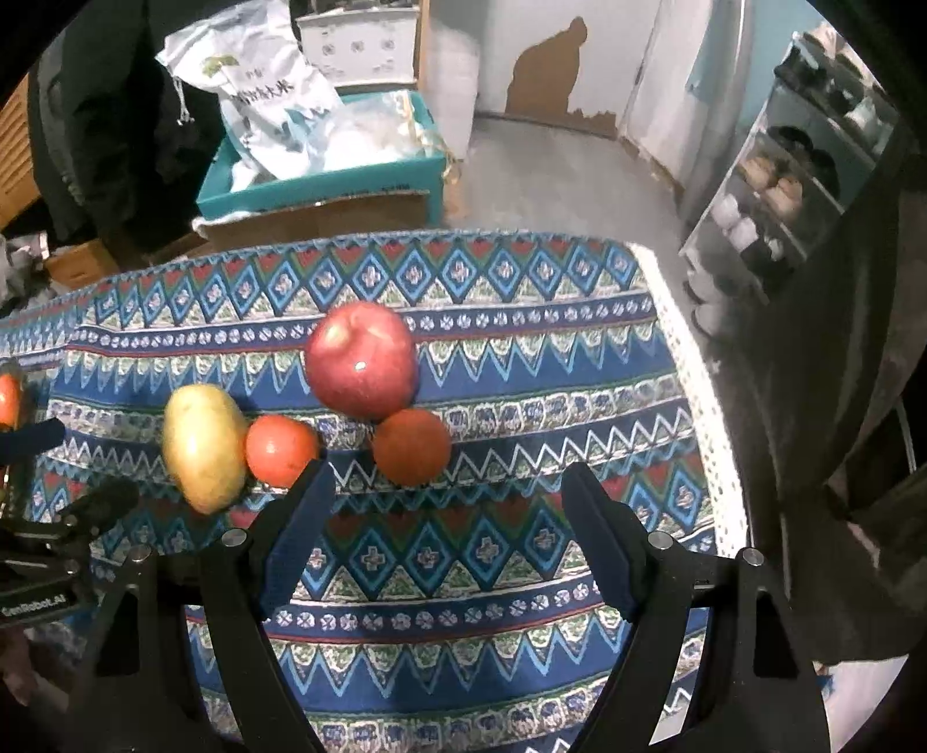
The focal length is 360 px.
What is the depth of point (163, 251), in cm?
59.7
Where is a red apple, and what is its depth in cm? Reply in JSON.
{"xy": [362, 367], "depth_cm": 18.9}
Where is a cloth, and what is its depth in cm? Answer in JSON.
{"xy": [445, 616], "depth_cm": 17.9}
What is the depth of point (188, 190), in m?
0.505
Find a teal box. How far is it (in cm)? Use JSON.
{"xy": [420, 174], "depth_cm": 42.0}
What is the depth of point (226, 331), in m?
0.253
